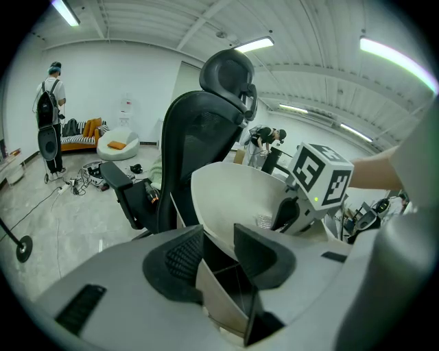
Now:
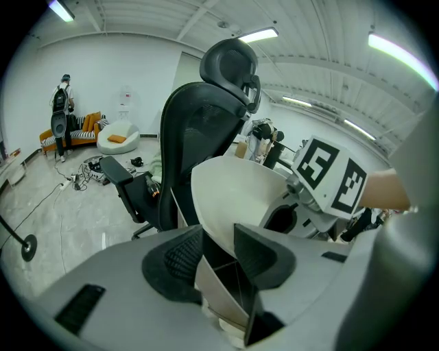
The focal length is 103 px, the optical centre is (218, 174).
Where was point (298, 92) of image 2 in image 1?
[294, 99]
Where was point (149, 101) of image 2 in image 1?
[149, 109]
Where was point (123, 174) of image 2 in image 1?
[123, 179]
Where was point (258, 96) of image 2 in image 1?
[254, 104]
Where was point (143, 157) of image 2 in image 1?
[142, 164]
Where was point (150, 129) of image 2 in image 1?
[150, 137]
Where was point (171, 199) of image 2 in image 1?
[171, 204]
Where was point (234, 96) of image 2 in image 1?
[232, 104]
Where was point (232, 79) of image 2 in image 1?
[229, 88]
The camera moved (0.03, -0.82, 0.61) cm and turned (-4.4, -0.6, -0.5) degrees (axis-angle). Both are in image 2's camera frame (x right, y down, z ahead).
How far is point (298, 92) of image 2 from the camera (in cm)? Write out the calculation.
In image 1: (294, 99)
Lens distortion: too large to triangulate
Depth ~ 239.6 cm
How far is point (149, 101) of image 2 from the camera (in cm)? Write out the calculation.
In image 1: (149, 109)
Lens distortion: too large to triangulate
Depth ~ 198.5 cm
